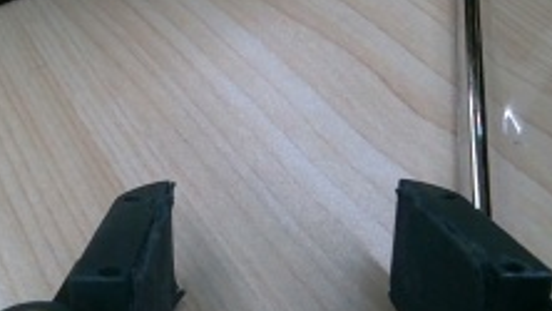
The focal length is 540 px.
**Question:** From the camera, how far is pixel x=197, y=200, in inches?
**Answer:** Depth: 4.7in.

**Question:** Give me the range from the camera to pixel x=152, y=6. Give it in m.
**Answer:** 0.154m from the camera.

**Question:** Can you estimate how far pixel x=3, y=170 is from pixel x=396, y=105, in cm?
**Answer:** approx 9.5cm

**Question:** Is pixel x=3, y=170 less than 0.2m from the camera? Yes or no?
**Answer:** yes

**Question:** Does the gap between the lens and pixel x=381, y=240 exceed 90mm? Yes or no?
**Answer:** yes

